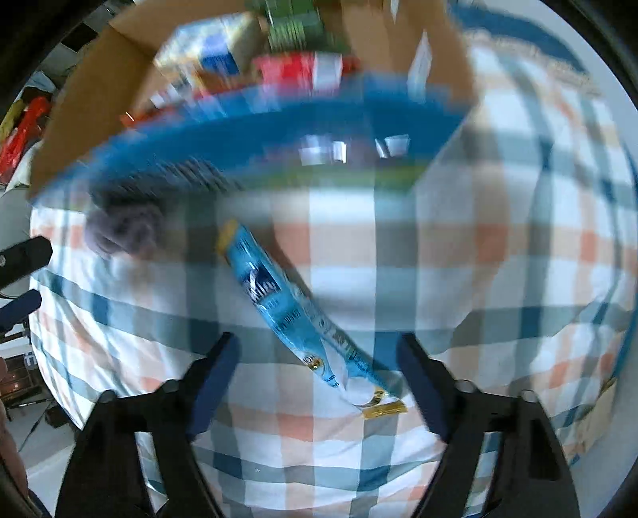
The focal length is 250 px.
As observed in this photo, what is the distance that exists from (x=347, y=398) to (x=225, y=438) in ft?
0.39

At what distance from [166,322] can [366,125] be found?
0.629ft

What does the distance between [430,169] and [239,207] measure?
0.13m

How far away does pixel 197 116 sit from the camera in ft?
0.22

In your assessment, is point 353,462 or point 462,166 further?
point 353,462

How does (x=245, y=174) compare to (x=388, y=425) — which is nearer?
(x=245, y=174)

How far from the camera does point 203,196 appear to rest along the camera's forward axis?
0.16 meters

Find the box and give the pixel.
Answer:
(95, 80)

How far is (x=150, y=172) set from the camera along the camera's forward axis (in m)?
0.11

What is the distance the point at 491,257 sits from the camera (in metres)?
0.14

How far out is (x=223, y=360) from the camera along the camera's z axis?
0.09 metres

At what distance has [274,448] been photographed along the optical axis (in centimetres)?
16.2

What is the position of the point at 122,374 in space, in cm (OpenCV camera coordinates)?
(-20.4, 11.0, 18.0)

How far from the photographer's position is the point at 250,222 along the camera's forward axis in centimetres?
15.7

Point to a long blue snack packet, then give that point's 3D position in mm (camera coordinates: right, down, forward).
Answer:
(295, 307), at (-12, 21, 141)

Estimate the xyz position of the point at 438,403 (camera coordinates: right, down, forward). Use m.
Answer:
(0.041, 0.045, 0.066)

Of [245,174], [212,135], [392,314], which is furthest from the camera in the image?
[392,314]

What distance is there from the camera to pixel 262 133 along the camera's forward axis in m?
0.08

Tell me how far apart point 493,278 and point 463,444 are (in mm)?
131
